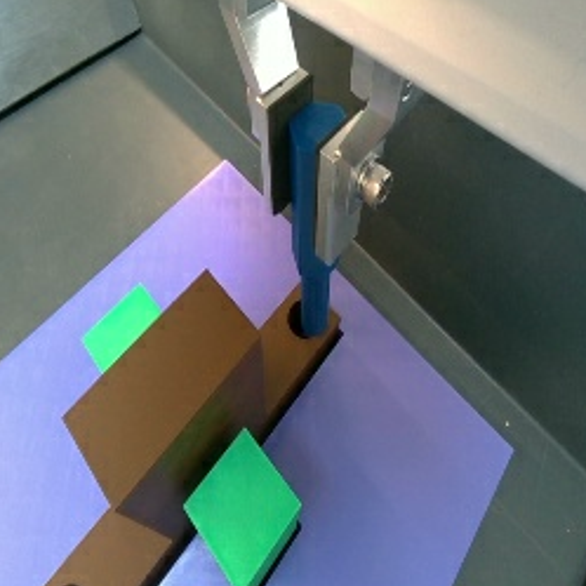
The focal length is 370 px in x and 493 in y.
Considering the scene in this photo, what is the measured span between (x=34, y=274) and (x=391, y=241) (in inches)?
11.19

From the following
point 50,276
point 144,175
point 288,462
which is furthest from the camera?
point 144,175

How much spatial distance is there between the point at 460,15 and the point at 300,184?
7.5 centimetres

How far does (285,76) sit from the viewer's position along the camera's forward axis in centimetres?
12.8

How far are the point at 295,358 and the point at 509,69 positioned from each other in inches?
6.08

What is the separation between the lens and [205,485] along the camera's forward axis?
0.13 m

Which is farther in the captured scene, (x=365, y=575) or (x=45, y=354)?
(x=45, y=354)

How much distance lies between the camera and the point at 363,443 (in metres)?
0.19

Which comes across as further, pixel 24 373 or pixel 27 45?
pixel 27 45

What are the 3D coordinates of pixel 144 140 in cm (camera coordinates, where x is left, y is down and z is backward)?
(14.3, -11.1, -35.2)

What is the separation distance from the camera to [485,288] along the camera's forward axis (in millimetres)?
250

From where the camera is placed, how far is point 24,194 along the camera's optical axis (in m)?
0.32

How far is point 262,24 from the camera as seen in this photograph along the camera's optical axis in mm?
118

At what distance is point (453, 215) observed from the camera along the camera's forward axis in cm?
24.9

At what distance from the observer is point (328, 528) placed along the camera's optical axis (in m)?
0.18

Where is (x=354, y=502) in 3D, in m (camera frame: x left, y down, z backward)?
(-0.030, 0.078, -0.181)

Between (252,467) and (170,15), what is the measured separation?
364 mm

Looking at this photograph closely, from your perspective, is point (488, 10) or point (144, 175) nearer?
point (488, 10)

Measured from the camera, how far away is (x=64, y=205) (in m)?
0.32

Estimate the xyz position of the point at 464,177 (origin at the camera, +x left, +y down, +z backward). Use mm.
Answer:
(-111, -56, -236)

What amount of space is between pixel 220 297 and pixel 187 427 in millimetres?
36

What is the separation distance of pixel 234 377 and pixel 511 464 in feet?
0.70

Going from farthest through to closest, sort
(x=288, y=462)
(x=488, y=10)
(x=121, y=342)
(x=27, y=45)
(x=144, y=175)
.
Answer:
(x=27, y=45) > (x=144, y=175) > (x=288, y=462) > (x=121, y=342) > (x=488, y=10)
